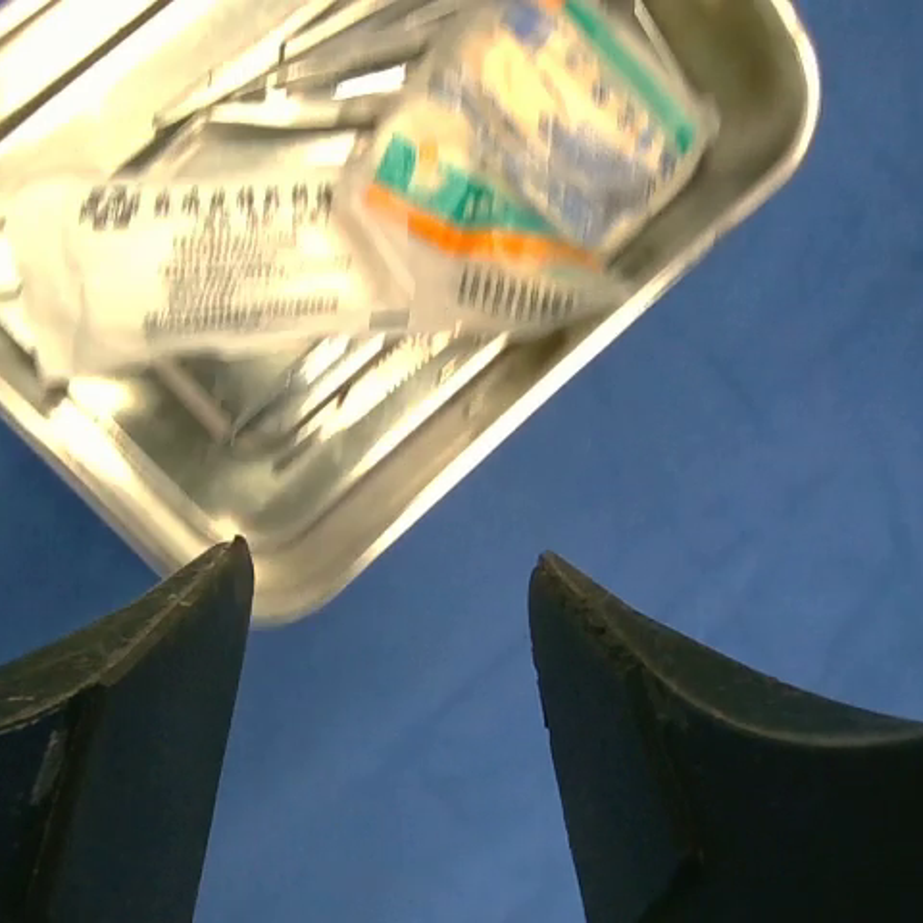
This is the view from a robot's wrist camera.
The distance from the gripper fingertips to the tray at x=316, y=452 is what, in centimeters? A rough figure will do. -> I'd put it at 10 centimeters.
